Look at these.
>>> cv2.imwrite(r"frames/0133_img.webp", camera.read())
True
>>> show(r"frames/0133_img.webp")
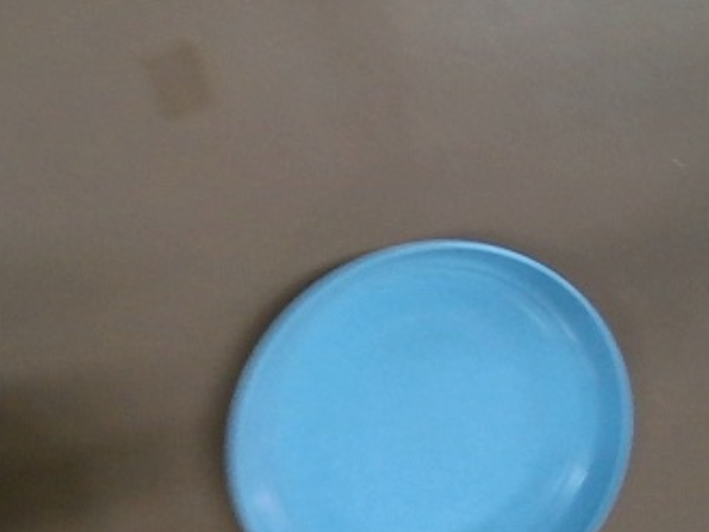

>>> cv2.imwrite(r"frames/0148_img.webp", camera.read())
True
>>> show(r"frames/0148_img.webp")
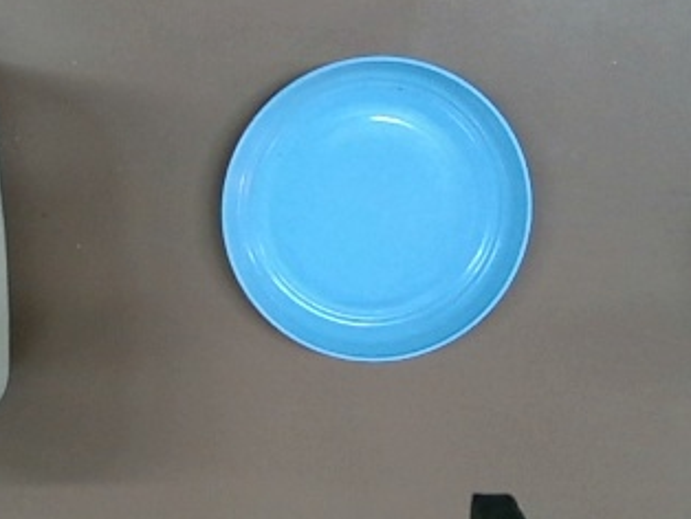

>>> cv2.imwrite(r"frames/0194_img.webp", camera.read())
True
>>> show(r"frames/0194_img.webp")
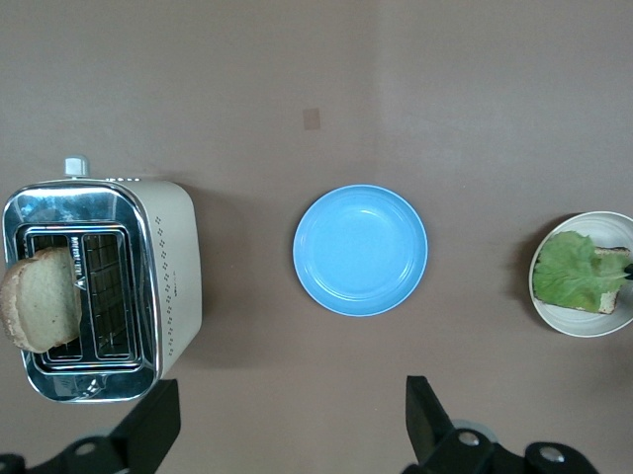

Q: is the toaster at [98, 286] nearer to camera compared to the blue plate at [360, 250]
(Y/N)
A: Y
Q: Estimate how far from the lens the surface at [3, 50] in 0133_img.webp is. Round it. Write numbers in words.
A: fourteen inches
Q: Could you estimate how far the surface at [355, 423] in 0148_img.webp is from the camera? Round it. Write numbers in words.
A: twenty-four inches
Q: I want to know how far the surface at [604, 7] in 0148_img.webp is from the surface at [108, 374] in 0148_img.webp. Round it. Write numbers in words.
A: sixteen inches
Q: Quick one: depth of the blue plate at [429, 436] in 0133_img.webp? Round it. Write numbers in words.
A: sixteen inches
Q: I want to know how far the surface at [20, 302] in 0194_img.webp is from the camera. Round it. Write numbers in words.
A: fourteen inches
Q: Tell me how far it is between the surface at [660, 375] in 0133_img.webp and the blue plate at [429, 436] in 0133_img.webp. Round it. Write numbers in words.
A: five inches
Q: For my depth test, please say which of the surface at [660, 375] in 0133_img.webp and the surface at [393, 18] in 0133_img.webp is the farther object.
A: the surface at [660, 375] in 0133_img.webp
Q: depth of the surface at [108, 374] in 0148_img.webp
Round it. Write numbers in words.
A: twenty-three inches
